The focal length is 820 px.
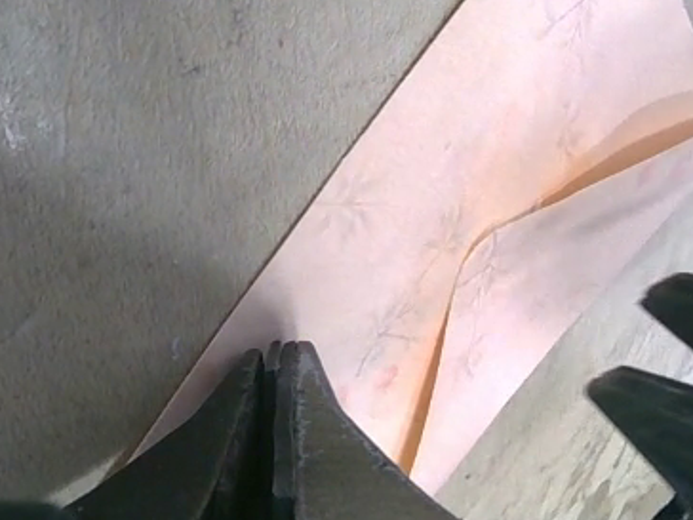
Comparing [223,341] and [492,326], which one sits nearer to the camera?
[223,341]

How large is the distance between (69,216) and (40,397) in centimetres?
2.9

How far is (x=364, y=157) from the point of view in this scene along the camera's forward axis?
0.147 m

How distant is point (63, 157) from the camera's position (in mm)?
105

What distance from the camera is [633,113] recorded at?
0.213m

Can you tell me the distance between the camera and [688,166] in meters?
0.256

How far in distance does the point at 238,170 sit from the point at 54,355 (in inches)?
1.54

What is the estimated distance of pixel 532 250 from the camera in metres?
0.205

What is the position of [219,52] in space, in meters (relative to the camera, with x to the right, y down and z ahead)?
(-0.018, -0.030, 0.115)

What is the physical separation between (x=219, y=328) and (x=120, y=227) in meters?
0.031

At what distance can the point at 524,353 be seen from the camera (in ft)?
0.751

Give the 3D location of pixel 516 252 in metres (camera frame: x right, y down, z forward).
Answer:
(0.041, -0.002, 0.200)

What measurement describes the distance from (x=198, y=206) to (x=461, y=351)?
0.096 m

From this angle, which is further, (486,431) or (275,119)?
(486,431)

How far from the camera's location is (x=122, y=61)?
0.105m

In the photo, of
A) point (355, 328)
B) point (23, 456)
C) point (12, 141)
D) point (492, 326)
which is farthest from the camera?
point (492, 326)

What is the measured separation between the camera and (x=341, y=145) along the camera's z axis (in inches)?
5.59

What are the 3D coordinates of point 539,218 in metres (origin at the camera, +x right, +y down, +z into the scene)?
(0.046, -0.010, 0.199)

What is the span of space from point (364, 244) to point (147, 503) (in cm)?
8.7

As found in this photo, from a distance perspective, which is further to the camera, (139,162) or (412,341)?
(412,341)

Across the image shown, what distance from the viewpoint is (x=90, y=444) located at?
132mm

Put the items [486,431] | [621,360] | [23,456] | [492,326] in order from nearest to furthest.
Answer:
[23,456], [492,326], [486,431], [621,360]

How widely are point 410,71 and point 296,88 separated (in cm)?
2.7
